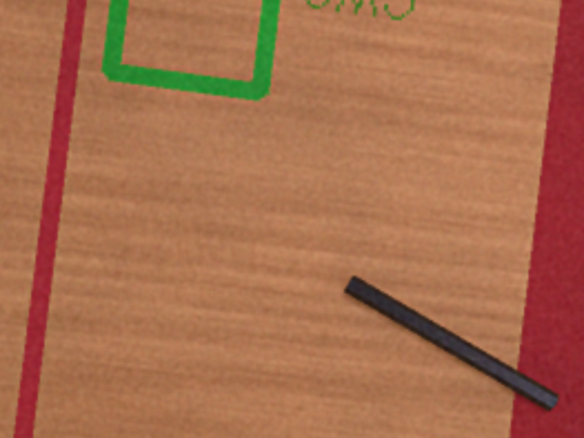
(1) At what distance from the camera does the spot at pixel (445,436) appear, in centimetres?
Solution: Estimated at 19.3 centimetres.
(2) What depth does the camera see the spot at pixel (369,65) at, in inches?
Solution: Around 8.0 inches.
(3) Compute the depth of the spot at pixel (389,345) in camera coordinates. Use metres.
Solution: Approximately 0.196 metres.
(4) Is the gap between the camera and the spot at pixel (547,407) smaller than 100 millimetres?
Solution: No.
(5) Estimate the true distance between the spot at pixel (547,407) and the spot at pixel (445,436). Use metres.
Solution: approx 0.021 metres
